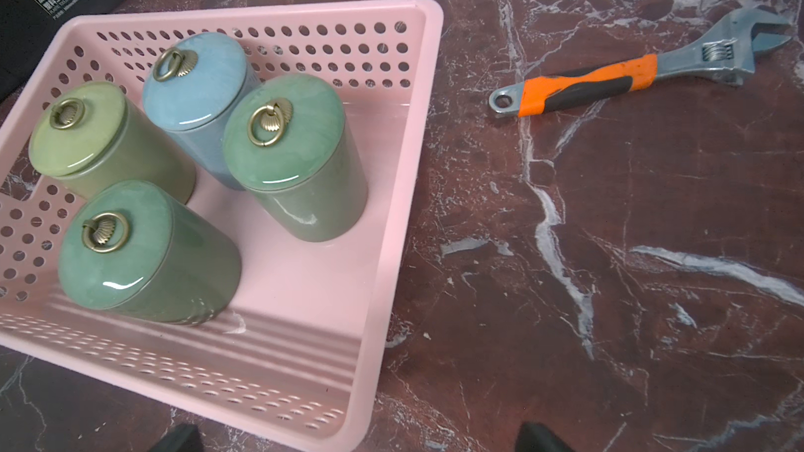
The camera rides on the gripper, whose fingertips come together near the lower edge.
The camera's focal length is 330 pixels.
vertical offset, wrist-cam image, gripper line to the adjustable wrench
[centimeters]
9.6 up
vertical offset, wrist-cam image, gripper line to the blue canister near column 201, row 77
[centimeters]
8.4 up
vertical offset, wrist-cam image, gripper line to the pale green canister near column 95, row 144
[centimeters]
4.6 up
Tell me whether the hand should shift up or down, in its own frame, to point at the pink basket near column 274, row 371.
down
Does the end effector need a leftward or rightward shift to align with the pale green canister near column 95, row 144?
left
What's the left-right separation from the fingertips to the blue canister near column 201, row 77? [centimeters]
10.5 to the left
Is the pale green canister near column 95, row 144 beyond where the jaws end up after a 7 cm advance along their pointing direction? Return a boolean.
True
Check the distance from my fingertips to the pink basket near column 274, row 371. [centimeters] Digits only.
16.5
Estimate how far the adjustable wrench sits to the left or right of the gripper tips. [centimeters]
25.7 to the right
